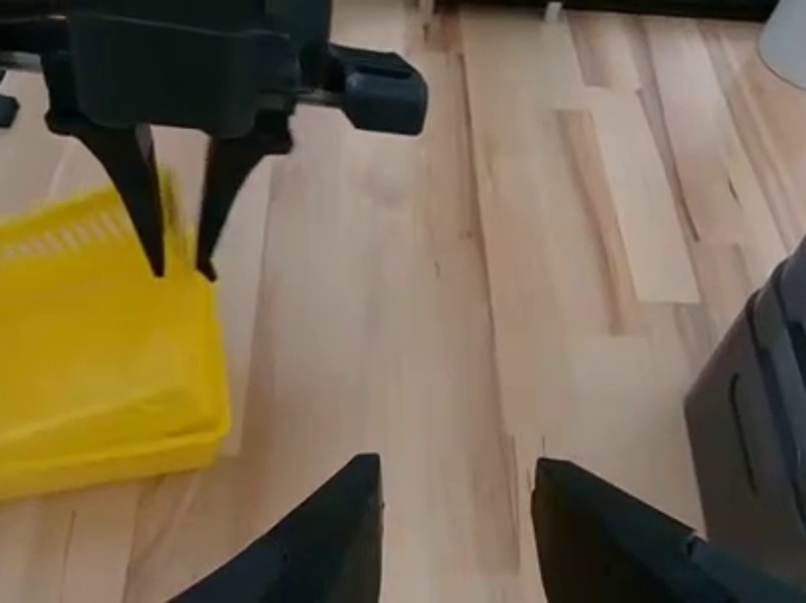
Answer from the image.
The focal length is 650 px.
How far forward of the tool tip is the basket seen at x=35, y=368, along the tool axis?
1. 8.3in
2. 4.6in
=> 1
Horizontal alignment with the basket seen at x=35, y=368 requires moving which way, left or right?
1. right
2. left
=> 2
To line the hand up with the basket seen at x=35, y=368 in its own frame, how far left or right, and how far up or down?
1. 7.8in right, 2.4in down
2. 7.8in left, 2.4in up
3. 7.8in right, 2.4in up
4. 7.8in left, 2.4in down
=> 4
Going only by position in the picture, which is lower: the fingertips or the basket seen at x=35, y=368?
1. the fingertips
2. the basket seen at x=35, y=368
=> 1
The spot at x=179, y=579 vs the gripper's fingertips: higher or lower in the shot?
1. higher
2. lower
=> 2
